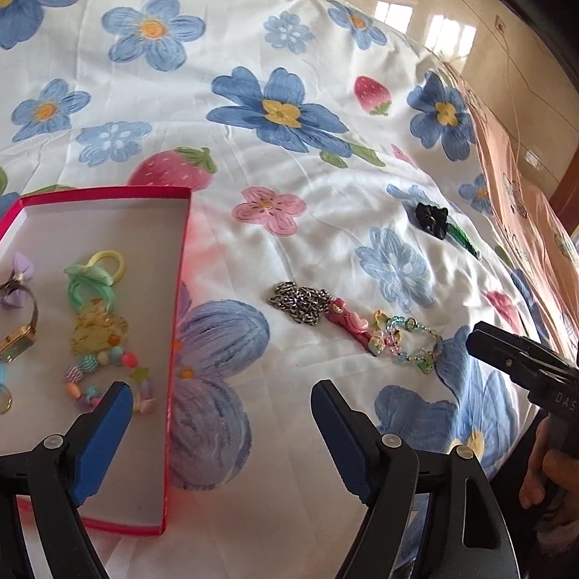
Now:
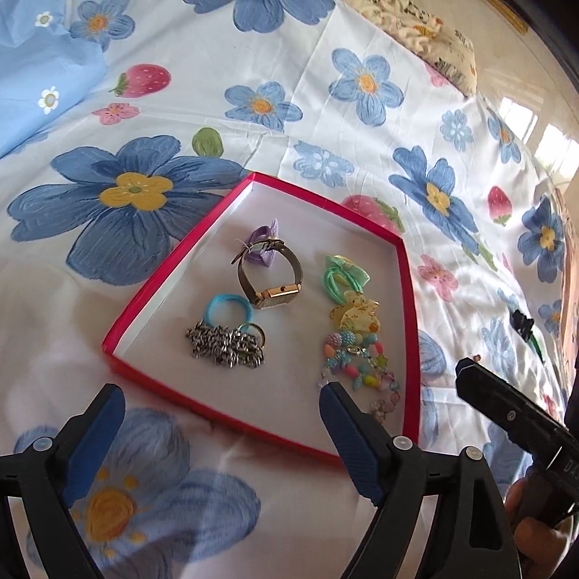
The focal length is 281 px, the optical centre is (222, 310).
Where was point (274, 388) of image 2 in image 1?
[26, 442]
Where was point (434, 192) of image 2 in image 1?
[275, 108]
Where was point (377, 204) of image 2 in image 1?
[179, 155]
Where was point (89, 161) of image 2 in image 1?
out of view
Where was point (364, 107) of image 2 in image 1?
[154, 55]
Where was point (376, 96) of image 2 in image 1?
[168, 37]
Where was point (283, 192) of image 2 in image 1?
[52, 204]
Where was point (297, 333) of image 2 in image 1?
[42, 375]
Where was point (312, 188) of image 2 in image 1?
[99, 174]
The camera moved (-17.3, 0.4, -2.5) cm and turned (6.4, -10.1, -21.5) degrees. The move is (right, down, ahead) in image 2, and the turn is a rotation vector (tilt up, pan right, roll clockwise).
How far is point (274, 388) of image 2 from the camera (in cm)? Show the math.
In image 1: (26, 442)
Lens distortion: too large to triangulate
Depth by eye ≈ 18.4 cm
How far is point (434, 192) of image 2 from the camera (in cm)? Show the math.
In image 1: (275, 108)
Lens distortion: too large to triangulate
Depth by eye ≈ 45.2 cm
